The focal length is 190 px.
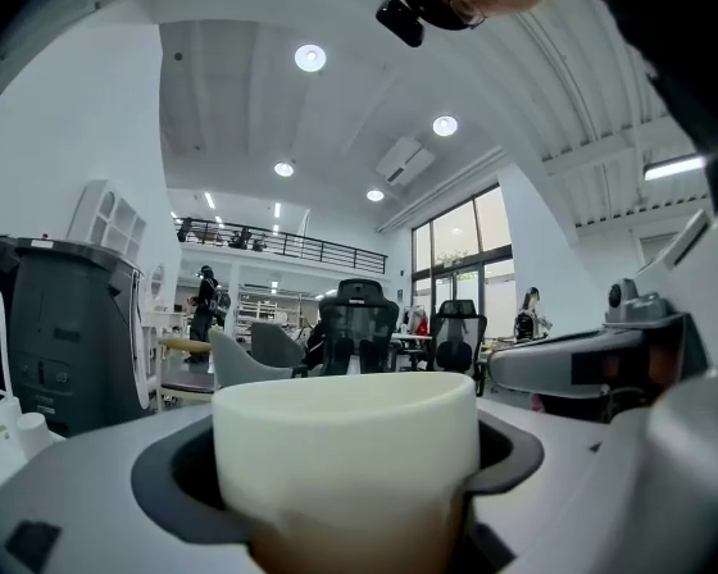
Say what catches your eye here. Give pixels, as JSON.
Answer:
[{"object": "cup", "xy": [344, 473]}]

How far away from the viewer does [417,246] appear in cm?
643.9

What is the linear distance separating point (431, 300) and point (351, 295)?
4821mm

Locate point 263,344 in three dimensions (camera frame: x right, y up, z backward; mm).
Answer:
(-616, -364, -1137)

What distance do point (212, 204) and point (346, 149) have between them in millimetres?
4863

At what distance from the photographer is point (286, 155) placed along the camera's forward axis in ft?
16.497

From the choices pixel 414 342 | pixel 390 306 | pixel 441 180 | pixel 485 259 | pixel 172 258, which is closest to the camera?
pixel 390 306

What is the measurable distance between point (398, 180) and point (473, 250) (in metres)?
2.741

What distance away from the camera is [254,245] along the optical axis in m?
5.575

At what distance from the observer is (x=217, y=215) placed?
590.1 centimetres

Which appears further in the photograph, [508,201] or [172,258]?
[508,201]

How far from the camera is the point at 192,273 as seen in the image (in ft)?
16.323

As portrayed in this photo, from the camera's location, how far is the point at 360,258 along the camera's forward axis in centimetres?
671.1

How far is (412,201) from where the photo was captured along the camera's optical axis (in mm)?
5737

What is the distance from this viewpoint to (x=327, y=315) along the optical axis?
48.82 inches

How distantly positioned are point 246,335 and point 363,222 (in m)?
5.429

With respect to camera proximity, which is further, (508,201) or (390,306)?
(508,201)

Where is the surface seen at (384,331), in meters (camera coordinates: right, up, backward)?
(0.161, -0.282, -1.217)
